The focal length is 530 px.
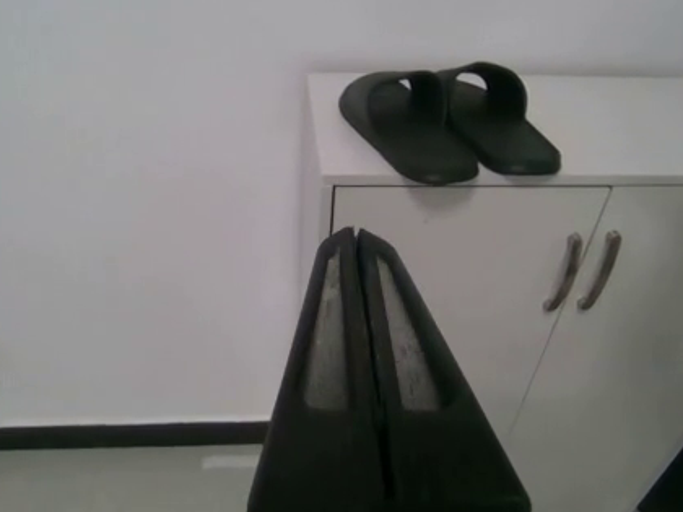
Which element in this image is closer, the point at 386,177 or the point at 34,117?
the point at 386,177

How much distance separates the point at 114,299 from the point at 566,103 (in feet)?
1.87

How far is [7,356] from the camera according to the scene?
70.7cm

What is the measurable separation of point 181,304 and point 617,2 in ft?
1.99

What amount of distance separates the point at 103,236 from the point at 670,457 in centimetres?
71.4

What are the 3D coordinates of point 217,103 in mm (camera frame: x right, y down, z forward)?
(-132, -160, 553)

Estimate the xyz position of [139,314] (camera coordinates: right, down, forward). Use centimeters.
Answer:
(-27.2, 7.8, 69.2)

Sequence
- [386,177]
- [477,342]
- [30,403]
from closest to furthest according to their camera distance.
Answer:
[386,177], [477,342], [30,403]

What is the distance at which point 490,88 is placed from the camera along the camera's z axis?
0.45 m

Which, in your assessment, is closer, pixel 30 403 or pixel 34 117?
pixel 34 117

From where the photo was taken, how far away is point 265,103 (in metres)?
0.56

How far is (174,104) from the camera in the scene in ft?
1.80

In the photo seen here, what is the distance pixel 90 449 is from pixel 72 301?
304mm

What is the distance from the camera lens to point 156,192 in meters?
0.60

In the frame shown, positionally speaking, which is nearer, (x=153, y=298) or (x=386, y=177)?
(x=386, y=177)

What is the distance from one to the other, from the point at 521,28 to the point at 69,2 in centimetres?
44.6

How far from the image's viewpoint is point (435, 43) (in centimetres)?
55.4

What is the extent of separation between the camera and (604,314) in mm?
471

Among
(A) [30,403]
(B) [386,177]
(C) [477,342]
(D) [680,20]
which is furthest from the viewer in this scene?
(A) [30,403]

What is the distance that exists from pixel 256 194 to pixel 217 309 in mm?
182

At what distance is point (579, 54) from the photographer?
1.921 feet

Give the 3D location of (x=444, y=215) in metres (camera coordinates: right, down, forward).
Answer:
(0.073, -0.029, 0.385)

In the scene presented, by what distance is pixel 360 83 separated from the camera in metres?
0.43
